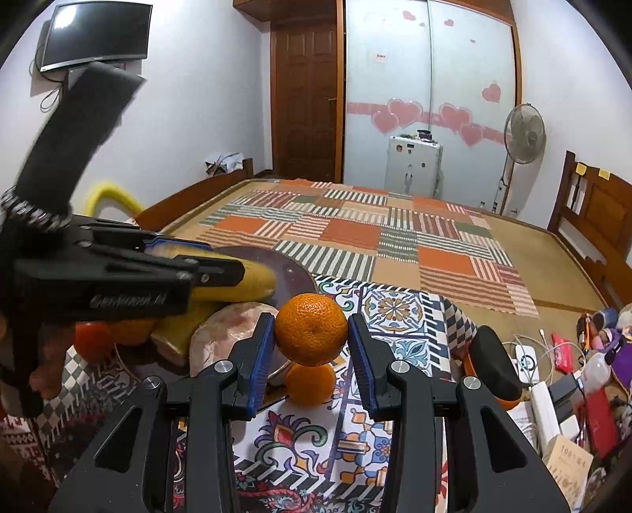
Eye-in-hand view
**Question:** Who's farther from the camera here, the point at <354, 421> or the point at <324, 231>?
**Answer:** The point at <324, 231>.

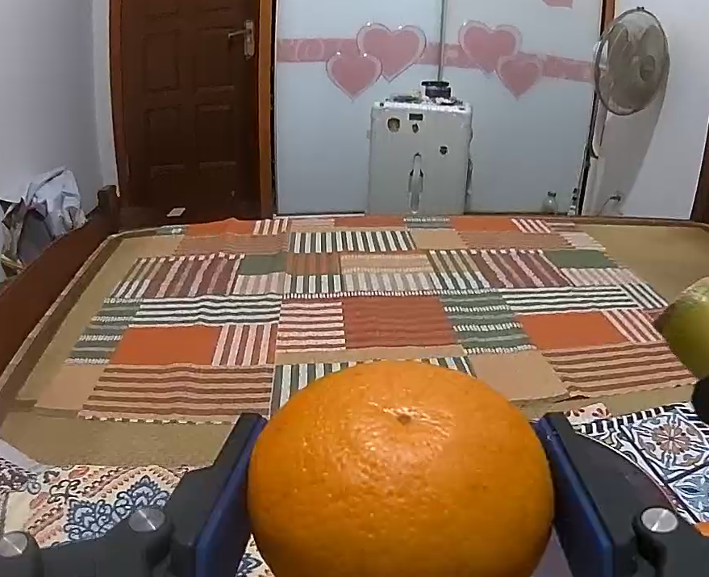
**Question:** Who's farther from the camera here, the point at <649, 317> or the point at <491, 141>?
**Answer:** The point at <491, 141>.

